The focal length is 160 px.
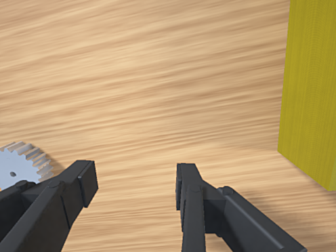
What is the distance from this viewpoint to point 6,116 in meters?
0.147

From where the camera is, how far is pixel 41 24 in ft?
0.401

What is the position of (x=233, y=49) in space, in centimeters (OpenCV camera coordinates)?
(4.9, -5.7, 12.1)

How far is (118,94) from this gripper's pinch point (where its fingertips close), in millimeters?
70

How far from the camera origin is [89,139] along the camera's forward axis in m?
0.150

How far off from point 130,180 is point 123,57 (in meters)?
0.113

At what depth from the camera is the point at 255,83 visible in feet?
0.421

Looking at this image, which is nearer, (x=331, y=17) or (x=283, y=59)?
(x=331, y=17)

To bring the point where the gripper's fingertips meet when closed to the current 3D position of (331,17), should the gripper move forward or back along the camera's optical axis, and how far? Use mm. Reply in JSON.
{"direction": "back", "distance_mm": 21}

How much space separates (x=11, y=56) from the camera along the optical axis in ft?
0.428

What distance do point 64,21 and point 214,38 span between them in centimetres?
11.2

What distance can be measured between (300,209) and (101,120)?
0.693 feet

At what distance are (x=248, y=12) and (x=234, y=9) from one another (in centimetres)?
1.1

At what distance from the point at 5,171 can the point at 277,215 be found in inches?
10.41

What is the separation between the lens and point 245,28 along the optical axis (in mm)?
117

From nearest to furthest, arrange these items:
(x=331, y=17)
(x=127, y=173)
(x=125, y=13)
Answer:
(x=331, y=17), (x=125, y=13), (x=127, y=173)

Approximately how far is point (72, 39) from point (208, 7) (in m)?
0.103

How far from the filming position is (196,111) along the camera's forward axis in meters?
0.137

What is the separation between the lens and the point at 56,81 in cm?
13.5

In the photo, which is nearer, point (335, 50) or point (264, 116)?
point (335, 50)

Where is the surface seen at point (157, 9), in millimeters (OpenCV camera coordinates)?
(-8, -83, 116)

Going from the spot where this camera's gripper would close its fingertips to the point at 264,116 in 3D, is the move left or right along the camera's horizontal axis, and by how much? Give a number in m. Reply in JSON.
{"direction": "right", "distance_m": 0.101}

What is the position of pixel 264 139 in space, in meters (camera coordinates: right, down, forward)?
(0.084, 0.012, 0.142)

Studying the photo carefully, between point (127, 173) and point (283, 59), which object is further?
point (127, 173)

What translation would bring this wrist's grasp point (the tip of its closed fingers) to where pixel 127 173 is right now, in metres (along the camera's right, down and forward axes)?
(-0.020, 0.015, 0.056)

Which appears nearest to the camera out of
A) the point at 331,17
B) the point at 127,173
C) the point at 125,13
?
the point at 331,17

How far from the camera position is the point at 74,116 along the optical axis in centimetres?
14.4
